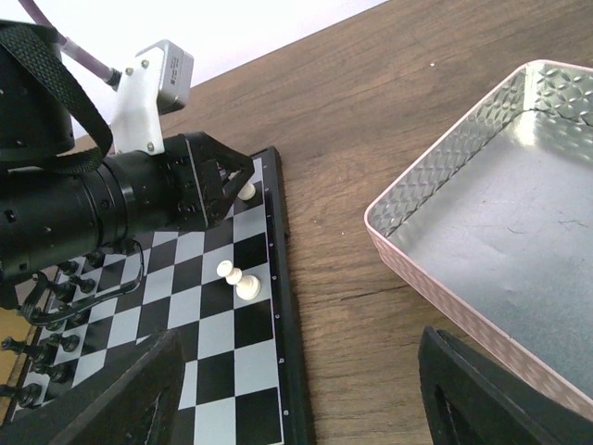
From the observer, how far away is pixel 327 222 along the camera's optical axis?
310 mm

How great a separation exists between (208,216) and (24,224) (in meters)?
0.101

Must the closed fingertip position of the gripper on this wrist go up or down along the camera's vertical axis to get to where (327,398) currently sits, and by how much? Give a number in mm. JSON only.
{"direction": "down", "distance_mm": 79}

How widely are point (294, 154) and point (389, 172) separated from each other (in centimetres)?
11.0

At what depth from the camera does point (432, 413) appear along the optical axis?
0.283 ft

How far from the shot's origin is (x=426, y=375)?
0.091 m

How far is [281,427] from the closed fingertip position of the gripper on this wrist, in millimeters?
152

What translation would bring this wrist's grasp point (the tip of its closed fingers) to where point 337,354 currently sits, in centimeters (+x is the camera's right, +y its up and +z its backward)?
(2.8, -5.5, -14.9)

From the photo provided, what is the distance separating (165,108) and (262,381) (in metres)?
0.199

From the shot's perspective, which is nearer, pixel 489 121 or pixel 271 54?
pixel 489 121

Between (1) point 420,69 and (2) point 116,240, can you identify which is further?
(1) point 420,69

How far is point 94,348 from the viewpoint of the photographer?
0.318 metres

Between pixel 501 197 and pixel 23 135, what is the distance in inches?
11.34

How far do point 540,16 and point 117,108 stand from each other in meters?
0.390

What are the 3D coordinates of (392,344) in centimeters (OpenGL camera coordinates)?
(6.3, -7.9, -23.4)

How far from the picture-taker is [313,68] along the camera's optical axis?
45.6 cm

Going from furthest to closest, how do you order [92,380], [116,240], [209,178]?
[209,178] → [116,240] → [92,380]

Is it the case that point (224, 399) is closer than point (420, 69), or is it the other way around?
point (224, 399)

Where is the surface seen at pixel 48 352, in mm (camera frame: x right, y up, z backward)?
(-230, -122, -334)

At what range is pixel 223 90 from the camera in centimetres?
52.4

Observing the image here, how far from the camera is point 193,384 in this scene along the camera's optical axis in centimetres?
25.8

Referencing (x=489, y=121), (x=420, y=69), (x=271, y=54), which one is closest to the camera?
(x=489, y=121)

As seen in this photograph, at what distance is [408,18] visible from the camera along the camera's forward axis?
0.432 metres

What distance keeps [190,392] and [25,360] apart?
24.1cm

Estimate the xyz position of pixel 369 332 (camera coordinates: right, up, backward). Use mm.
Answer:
(50, -74, -244)

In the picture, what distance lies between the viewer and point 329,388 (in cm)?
23.4

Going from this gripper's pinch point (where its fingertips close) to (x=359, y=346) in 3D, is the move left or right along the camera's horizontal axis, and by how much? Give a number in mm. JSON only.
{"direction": "right", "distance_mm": 42}
